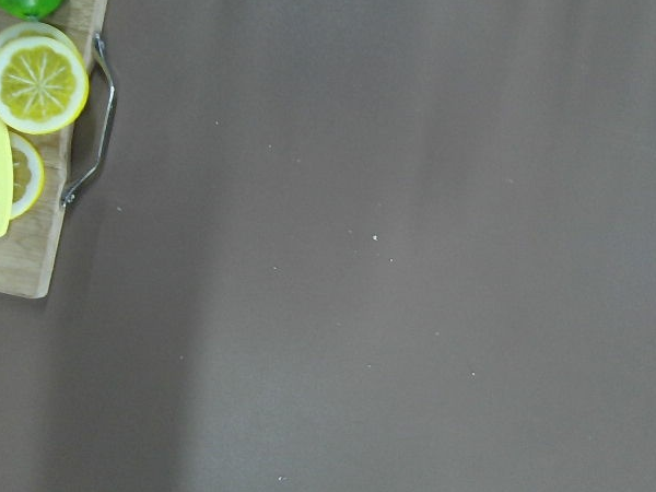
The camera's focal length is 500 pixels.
The distance between the lens and pixel <353, 31> is 34 cm.
Relative to the camera, pixel <522, 149> sits at a depth of 36 cm.
The direct distance between pixel <365, 219> and pixel <522, 149> works out to 12 cm.
The distance from the camera to pixel <3, 131> is 31 cm.
The distance between the lens and pixel <125, 127> is 33 cm.
The camera sees pixel <289, 400> at a depth of 35 cm.
